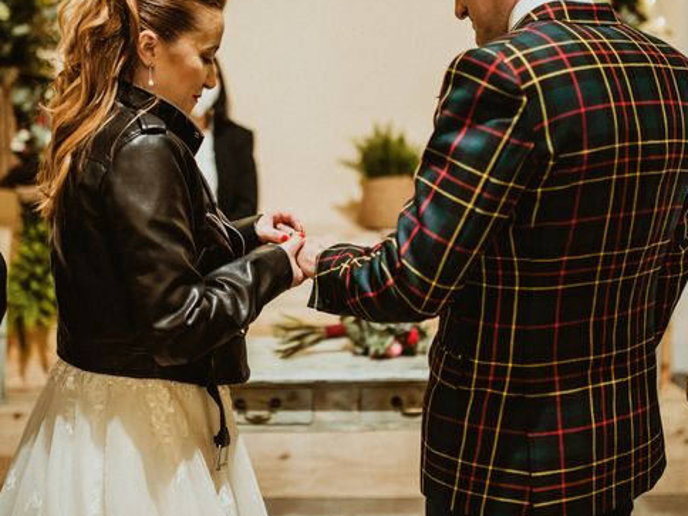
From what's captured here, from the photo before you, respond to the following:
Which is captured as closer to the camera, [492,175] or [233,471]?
[492,175]

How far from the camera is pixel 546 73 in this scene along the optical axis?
4.37 ft

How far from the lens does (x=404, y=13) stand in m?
5.00

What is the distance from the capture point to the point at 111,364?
164 centimetres

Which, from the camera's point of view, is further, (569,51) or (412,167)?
(412,167)

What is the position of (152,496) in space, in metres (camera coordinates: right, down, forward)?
(-0.32, 0.40, 1.61)

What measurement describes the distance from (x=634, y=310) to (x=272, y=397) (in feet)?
6.16

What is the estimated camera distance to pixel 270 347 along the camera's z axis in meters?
3.65

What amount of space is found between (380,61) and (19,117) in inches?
77.7

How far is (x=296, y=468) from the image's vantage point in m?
3.77

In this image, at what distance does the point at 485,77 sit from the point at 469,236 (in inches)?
8.8

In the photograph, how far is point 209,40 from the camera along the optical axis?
1.66 m

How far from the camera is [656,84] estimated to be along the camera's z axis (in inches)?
56.8

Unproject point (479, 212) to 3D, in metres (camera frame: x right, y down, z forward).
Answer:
(0.19, -0.06, 1.34)

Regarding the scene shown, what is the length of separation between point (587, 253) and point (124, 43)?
85 centimetres

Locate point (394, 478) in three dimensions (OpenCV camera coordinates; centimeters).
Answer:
(19, 85, 369)

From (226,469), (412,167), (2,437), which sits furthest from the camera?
(412,167)

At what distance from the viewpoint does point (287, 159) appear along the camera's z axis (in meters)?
5.08

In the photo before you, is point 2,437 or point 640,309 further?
point 2,437

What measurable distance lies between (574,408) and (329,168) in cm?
371

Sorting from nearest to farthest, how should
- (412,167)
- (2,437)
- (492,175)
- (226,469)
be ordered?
(492,175)
(226,469)
(2,437)
(412,167)

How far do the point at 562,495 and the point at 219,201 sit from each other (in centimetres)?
272

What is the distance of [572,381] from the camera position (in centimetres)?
147
